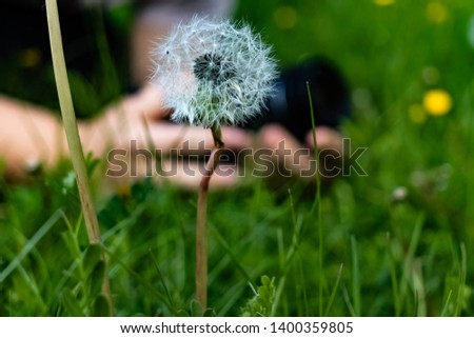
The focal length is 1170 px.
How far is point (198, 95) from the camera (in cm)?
41.0
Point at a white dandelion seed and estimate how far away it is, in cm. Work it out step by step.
Pixel: (214, 73)
Opposite edges: (154, 61), (273, 82)
Apparent span = √((273 - 154)² + (82 - 61)²) = 121 px
Real span ≈ 4.3 cm
Depth = focal length · real span / apparent span = 1170 · 4.3 / 121 = 41.6 cm
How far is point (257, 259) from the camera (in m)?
0.567
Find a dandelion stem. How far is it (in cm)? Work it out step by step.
Pixel: (202, 220)
Opposite edges: (202, 309), (215, 125)
Apparent span = √((215 - 202)² + (309 - 125)²) = 184 px
Real span ≈ 6.6 cm
Depth = focal length · real span / apparent span = 1170 · 6.6 / 184 = 42.0 cm
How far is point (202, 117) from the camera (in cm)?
40.8
